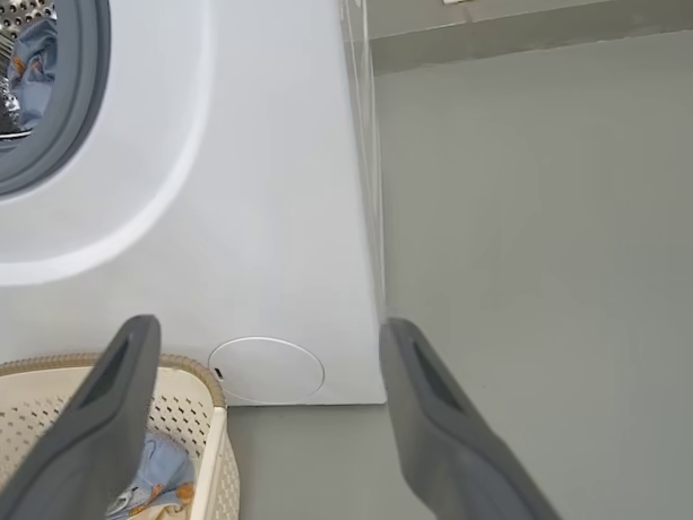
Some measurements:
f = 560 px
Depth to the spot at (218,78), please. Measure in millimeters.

302

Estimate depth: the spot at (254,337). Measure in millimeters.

459

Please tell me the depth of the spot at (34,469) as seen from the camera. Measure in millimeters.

64

